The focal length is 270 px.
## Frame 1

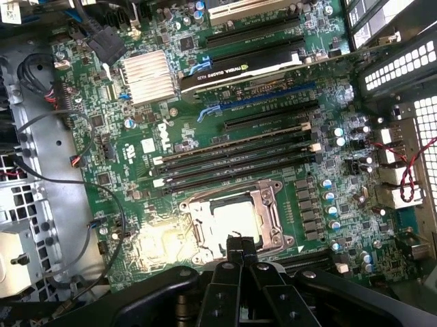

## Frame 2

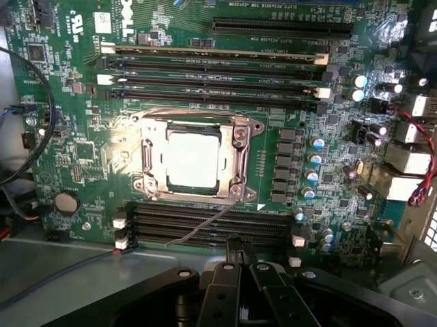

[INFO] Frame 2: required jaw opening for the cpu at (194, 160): 0.04 m.
